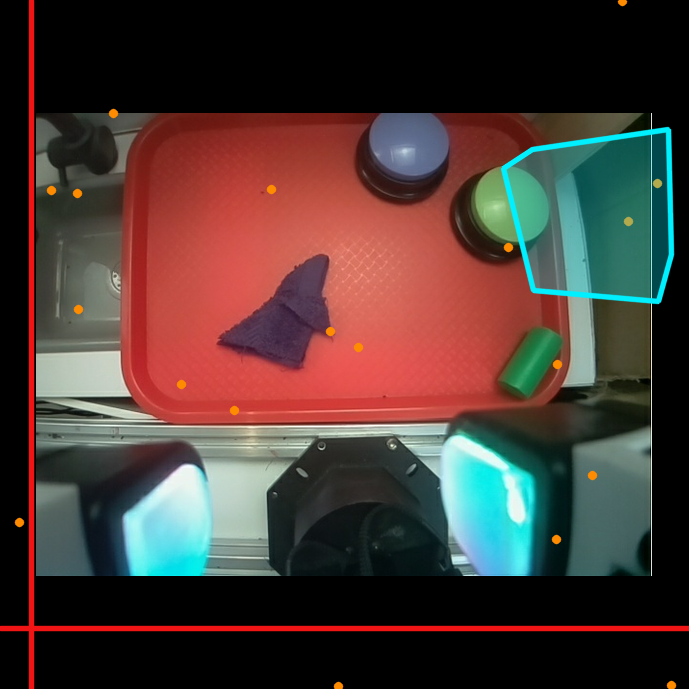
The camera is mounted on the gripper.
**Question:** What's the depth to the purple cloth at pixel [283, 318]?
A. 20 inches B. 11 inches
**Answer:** B

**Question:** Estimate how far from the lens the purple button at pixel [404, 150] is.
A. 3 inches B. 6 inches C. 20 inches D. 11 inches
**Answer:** D

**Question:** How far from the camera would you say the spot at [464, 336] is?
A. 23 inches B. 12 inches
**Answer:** B

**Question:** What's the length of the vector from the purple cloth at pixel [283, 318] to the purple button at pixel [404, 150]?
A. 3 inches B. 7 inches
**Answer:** B

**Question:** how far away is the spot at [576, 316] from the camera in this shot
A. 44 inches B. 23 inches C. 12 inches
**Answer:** C

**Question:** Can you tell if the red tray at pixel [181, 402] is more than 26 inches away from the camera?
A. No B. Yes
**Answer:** A

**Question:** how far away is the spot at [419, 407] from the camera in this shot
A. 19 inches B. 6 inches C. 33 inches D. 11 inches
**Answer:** D

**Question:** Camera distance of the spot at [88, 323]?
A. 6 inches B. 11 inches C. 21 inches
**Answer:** B

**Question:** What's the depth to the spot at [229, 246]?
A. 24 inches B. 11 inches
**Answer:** B

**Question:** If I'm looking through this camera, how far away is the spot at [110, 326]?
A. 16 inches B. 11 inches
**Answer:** B

